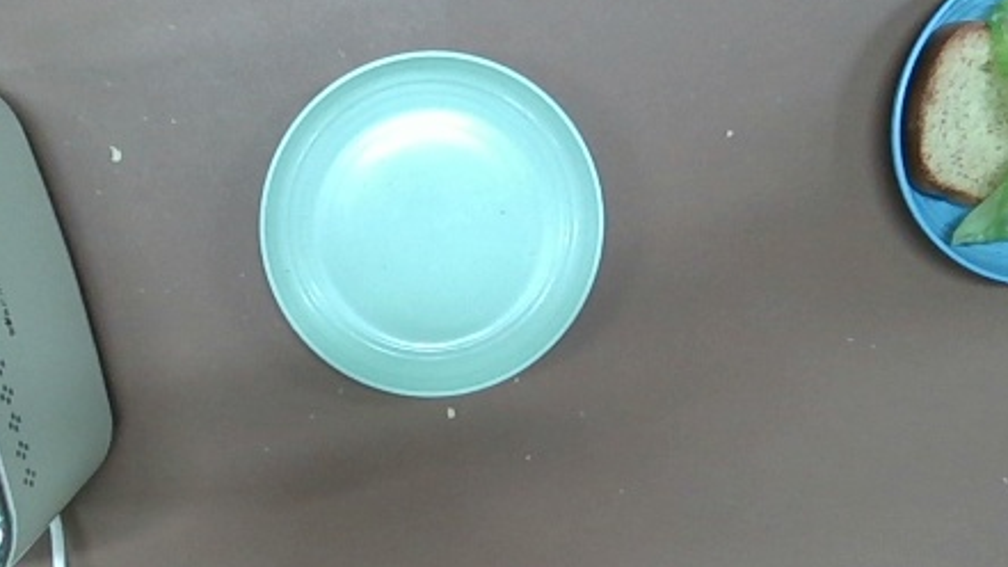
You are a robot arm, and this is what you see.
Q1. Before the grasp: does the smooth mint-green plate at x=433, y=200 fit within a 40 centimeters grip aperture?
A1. Yes.

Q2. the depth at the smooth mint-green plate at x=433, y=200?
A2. 52.6 centimeters.

